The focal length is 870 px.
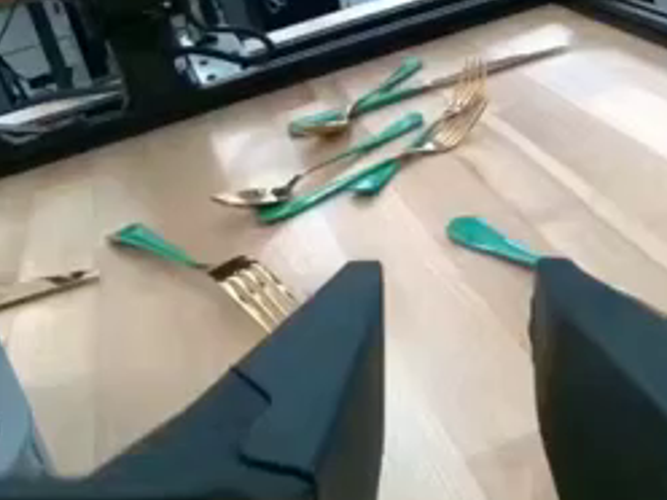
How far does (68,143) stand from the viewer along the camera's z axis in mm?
738

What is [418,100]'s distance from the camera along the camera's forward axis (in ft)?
2.136

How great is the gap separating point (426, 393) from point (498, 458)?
1.92 inches

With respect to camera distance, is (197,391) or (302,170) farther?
(302,170)

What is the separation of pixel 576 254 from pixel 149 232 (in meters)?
0.268

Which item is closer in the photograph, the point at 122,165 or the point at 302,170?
the point at 302,170

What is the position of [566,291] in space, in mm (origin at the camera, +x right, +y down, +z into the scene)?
(25, 4, 95)

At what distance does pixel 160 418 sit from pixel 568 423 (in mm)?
336

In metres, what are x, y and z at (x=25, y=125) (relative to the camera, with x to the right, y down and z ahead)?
(-0.268, -0.110, 0.774)

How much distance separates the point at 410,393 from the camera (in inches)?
14.78

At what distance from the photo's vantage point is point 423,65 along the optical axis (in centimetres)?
71.2

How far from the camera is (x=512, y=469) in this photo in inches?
12.86

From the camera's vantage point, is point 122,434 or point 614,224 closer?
point 122,434

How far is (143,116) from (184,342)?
0.339 m

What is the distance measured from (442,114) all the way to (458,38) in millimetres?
160

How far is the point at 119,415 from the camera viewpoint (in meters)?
0.415

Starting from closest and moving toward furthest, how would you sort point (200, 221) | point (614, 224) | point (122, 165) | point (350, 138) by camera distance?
point (614, 224) < point (200, 221) < point (350, 138) < point (122, 165)

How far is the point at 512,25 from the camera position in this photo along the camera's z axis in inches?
29.28

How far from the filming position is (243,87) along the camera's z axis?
2.456 feet

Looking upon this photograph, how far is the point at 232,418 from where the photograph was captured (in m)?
0.070

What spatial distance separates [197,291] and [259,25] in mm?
1904

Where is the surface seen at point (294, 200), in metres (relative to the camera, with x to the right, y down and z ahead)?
(-0.024, -0.032, 0.557)

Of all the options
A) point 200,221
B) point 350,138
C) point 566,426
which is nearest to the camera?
point 566,426
